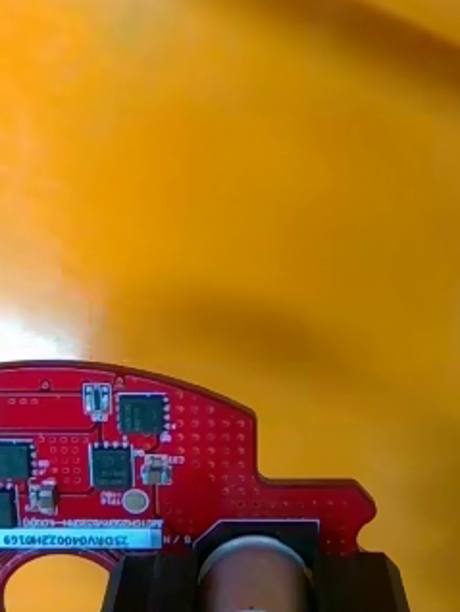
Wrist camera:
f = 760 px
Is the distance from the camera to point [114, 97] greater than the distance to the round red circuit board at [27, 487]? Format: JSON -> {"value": true}
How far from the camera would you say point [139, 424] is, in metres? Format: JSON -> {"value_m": 0.110}
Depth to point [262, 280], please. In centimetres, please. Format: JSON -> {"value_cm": 15.7}
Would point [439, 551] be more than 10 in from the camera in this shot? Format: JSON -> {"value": false}
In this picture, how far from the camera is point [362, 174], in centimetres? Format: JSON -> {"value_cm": 14.4}
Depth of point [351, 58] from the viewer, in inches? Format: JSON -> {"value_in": 5.2}
